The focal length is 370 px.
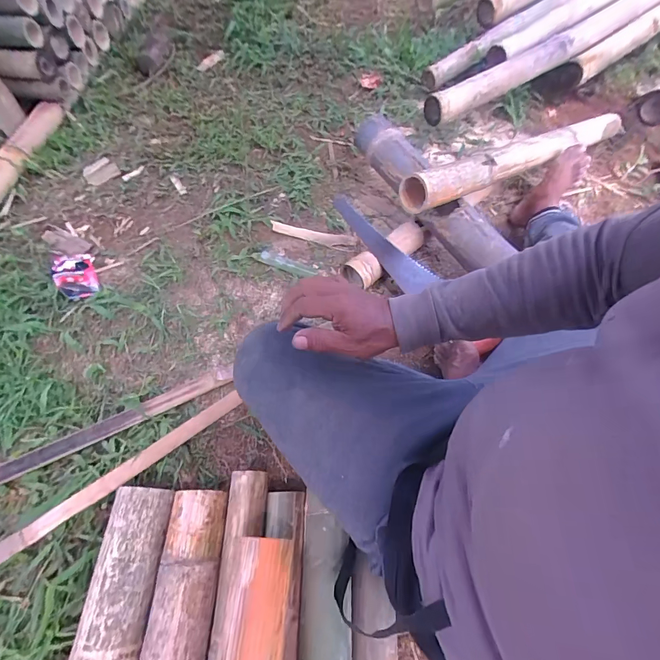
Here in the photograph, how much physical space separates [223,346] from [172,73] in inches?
41.04

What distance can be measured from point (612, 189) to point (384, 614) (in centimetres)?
125.8

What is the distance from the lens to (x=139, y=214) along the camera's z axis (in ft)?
3.05

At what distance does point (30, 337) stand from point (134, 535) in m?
0.48

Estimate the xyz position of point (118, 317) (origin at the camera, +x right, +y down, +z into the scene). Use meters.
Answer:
(-0.448, -0.027, 0.775)

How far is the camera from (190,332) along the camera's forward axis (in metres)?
0.76

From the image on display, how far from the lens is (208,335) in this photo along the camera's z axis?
0.76m

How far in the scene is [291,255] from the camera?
0.88 metres

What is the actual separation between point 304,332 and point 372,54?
4.611 feet

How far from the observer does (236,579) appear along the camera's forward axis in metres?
0.46

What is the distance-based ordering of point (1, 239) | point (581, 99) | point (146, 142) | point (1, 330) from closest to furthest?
point (1, 330), point (1, 239), point (146, 142), point (581, 99)

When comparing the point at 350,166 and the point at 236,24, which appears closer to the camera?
the point at 350,166

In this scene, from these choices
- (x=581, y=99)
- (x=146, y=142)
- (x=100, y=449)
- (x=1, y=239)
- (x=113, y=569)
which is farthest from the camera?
(x=581, y=99)

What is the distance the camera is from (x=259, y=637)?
426 mm

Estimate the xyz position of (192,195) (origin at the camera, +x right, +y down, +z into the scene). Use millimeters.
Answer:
(-362, -353, 965)

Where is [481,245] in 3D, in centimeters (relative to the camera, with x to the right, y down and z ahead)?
(30.6, -17.0, 74.3)

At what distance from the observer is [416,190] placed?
2.391 feet

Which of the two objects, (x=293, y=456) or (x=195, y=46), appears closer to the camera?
(x=293, y=456)

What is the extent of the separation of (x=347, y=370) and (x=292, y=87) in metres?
1.17

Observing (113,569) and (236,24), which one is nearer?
(113,569)

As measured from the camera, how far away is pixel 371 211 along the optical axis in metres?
1.00

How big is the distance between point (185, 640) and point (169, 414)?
333mm

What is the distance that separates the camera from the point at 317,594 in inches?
19.10
